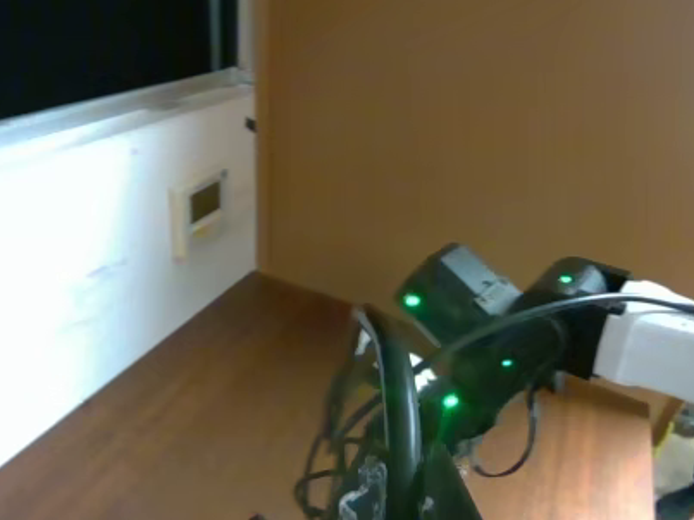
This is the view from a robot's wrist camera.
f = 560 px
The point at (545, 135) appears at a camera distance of 80 centimeters.
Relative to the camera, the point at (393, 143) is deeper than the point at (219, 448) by 14 centimeters.
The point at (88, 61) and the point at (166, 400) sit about 47 centimeters from each other.
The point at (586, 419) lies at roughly 89 centimeters from the camera.
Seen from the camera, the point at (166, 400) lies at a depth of 86 centimeters.
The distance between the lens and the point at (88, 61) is 75 centimeters.
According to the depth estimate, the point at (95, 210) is 76 centimeters from the camera.
